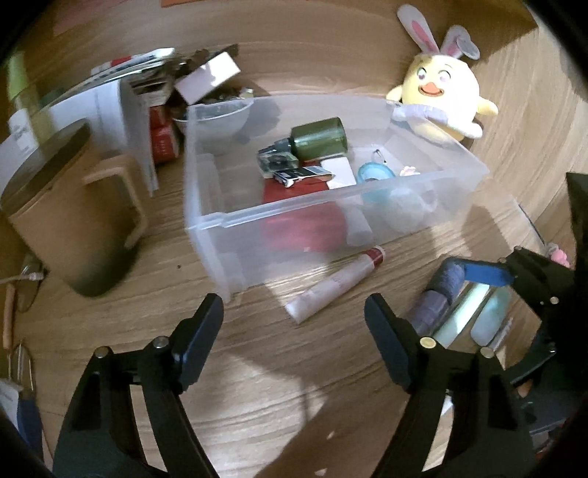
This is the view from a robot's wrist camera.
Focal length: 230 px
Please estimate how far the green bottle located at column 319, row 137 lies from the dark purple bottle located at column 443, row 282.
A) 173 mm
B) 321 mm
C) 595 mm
A) 173 mm
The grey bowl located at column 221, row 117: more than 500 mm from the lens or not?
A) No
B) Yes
A) No
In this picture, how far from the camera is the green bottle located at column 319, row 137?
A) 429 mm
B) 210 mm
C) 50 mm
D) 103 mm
B) 210 mm
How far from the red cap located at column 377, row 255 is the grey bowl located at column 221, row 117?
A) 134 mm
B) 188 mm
B) 188 mm
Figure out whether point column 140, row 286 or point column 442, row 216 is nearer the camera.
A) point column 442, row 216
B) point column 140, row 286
B) point column 140, row 286
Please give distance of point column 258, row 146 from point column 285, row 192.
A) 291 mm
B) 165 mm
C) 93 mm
C) 93 mm
